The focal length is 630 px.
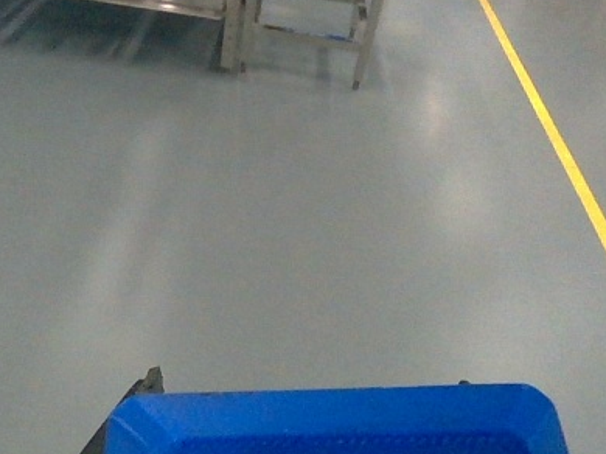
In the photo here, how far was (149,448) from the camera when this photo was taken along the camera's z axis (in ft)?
0.198

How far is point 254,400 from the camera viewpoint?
6.5cm

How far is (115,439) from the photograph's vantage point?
0.064 m

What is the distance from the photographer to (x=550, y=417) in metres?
0.071

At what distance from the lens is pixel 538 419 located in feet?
0.219

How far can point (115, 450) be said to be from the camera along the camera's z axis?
0.063 m

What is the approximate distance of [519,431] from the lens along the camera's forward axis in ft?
0.214

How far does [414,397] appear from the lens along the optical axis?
6.7cm

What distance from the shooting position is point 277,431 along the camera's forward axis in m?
0.062
